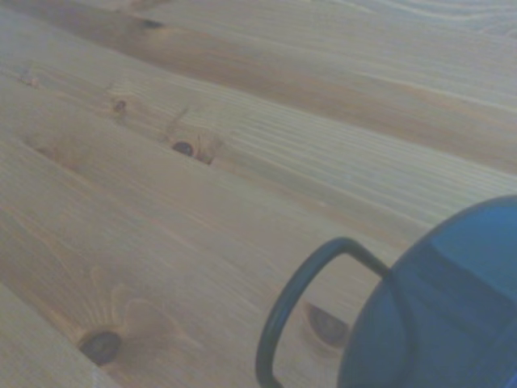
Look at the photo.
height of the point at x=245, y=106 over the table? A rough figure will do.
0 in.

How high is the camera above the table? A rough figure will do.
10 in.

